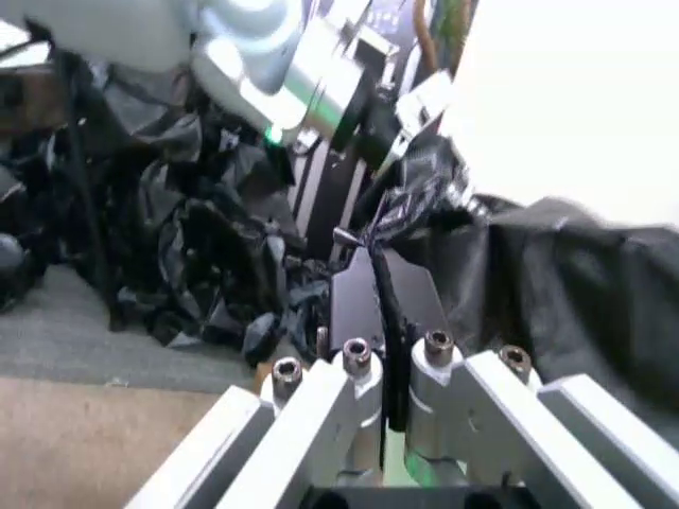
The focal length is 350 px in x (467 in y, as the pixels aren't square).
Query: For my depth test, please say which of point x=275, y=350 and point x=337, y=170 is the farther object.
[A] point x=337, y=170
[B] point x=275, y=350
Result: A
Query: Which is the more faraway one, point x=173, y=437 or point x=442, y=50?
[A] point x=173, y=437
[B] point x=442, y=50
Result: B
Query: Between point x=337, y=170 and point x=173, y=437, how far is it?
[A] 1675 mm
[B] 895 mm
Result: B
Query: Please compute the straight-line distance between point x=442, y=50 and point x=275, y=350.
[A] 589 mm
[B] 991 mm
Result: B
